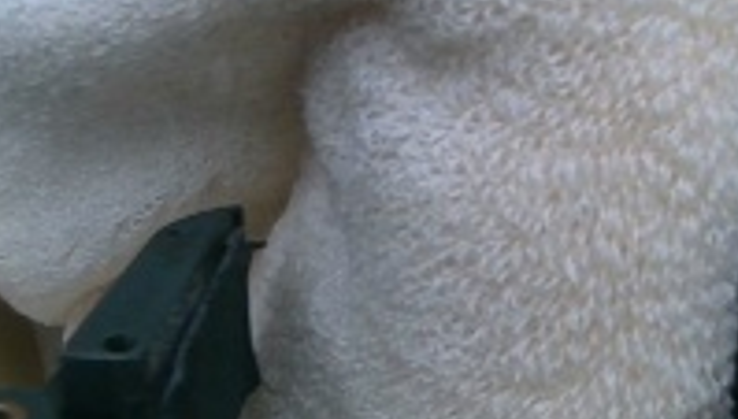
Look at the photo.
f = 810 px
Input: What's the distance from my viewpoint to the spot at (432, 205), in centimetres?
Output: 7.9 cm
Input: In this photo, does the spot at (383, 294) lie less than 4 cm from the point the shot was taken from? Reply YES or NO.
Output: NO
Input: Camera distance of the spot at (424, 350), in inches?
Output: 3.2 in
